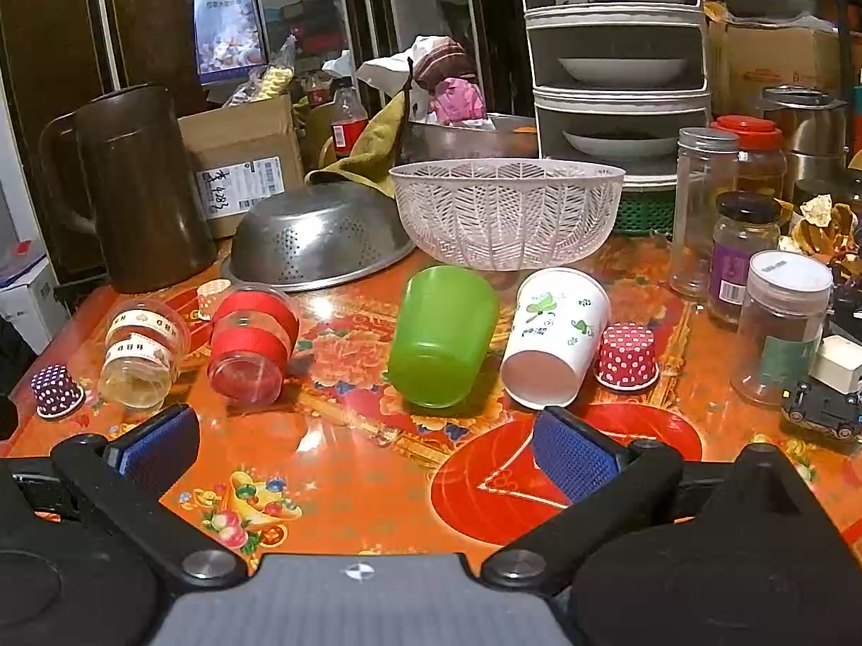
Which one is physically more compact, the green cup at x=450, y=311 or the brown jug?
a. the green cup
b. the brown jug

a

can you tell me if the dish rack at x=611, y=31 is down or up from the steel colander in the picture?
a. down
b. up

b

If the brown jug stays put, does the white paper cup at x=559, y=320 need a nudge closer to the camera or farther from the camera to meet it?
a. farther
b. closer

a

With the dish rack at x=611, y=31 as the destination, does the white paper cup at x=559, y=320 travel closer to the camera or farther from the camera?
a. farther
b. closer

a

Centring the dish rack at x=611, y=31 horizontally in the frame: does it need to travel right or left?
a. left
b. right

a

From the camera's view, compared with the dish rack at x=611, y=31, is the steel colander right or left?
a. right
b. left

b

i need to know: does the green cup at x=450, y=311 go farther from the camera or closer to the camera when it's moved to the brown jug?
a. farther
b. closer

a

